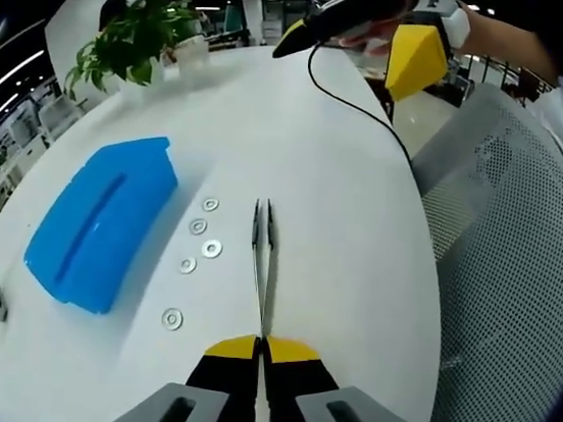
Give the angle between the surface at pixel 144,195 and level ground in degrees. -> 86
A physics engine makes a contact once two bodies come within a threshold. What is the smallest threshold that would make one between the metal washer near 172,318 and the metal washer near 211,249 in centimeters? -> 5
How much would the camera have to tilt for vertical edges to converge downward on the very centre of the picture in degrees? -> 40
